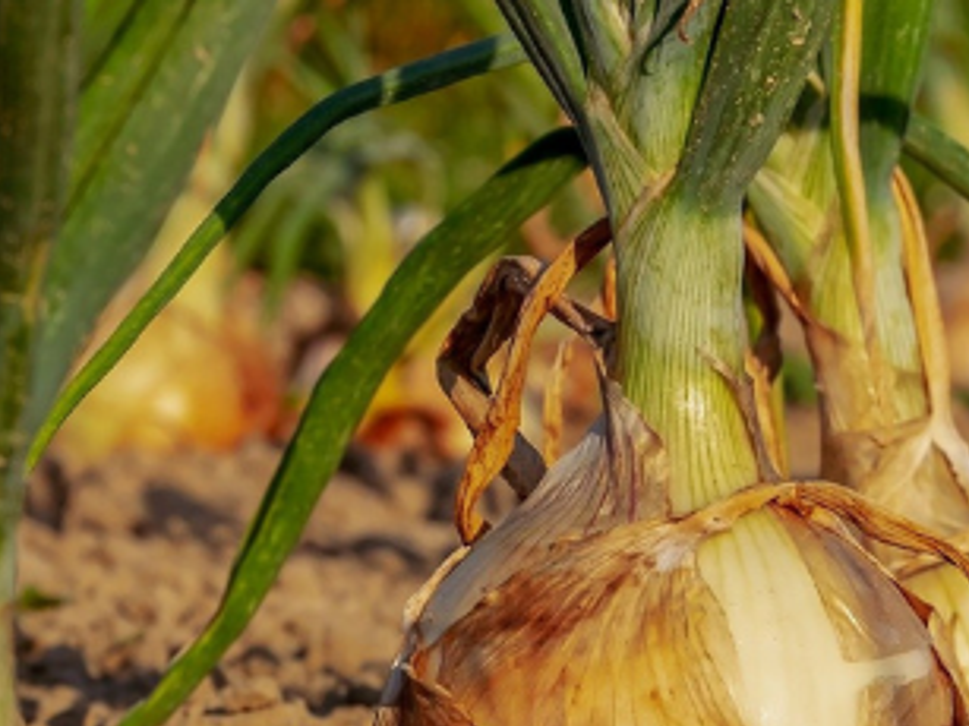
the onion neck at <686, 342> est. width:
1.8 centimetres.
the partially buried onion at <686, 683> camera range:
47.4 centimetres.
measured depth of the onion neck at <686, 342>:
49.5 centimetres.
